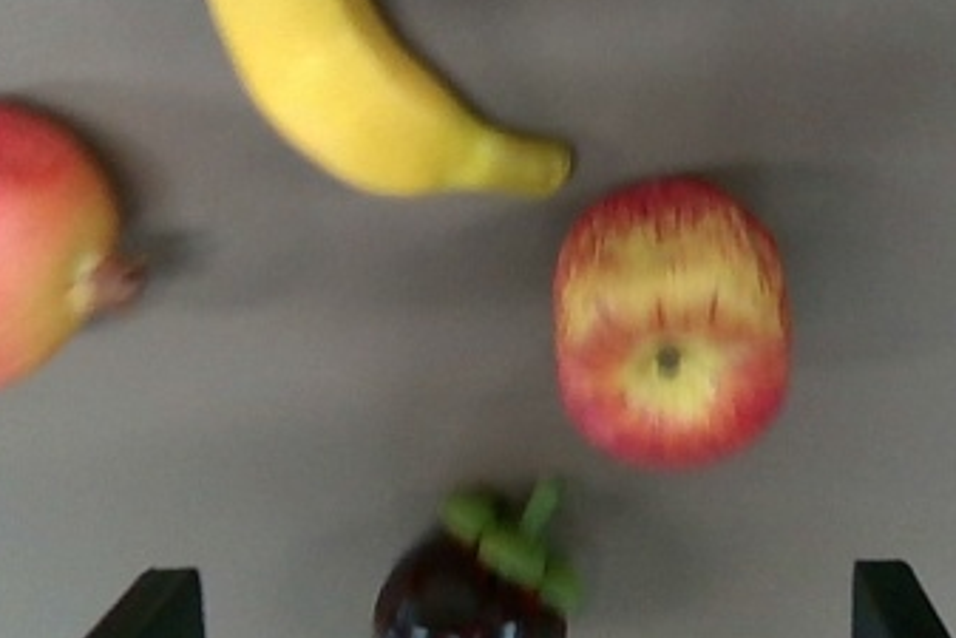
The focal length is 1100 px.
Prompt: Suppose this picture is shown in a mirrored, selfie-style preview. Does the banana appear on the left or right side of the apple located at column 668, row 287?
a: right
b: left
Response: a

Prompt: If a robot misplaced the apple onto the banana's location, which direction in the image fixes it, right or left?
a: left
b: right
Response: b

